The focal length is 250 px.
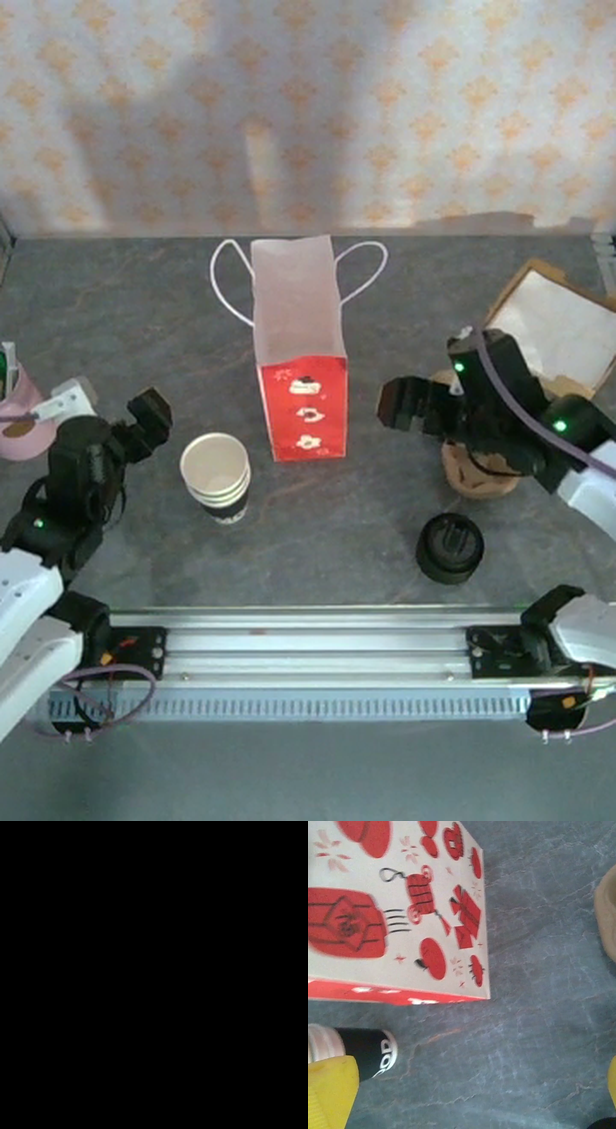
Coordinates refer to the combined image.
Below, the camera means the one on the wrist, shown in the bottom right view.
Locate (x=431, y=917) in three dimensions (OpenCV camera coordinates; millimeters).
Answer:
(-27, -53, 232)

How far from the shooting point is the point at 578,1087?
251 mm

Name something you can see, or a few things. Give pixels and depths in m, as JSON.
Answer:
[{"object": "paper bag", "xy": [384, 917], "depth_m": 0.183}, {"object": "stacked cups", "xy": [358, 1048], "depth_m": 0.318}]

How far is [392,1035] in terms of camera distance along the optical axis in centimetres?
38.6

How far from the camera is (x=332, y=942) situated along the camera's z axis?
14.7 cm

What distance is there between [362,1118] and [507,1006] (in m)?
0.292

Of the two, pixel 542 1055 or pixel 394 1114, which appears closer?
pixel 542 1055

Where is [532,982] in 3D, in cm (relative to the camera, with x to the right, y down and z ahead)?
(8.4, 0.9, 29.0)

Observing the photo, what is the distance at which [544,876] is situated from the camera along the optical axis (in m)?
0.298

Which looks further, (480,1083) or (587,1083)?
(480,1083)

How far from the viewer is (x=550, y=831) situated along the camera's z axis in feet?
0.987

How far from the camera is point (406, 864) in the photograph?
0.211 metres

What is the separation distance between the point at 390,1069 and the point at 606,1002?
0.308 m

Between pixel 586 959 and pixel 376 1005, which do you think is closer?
pixel 586 959

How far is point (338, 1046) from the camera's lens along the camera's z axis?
294 mm

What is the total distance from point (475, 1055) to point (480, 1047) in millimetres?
12

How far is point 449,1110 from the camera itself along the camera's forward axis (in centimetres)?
32.4

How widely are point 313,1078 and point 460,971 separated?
0.195 m
